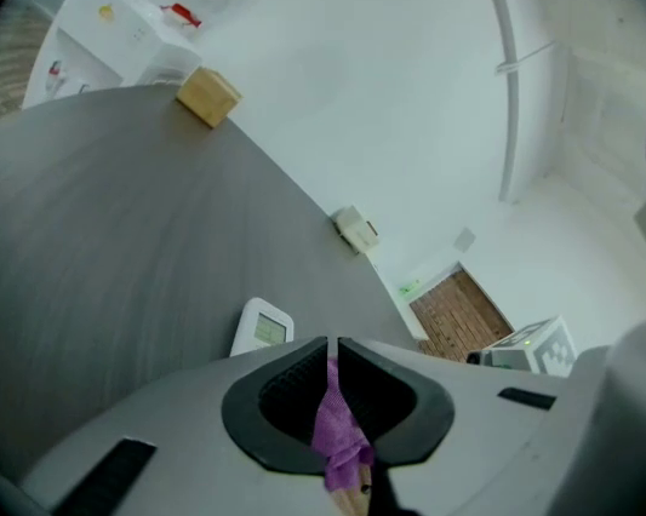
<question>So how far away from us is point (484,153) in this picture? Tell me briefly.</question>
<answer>Point (484,153) appears at a camera distance of 0.84 meters.</answer>
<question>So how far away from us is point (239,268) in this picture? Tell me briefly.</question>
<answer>Point (239,268) appears at a camera distance of 0.18 meters.</answer>
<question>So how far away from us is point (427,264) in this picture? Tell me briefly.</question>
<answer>Point (427,264) appears at a camera distance of 1.63 meters.</answer>
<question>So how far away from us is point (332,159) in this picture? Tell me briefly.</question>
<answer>Point (332,159) appears at a camera distance of 0.69 meters.</answer>
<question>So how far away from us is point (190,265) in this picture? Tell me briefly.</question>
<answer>Point (190,265) appears at a camera distance of 0.13 meters.</answer>
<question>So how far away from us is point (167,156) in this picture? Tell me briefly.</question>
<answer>Point (167,156) appears at a camera distance of 0.17 meters.</answer>
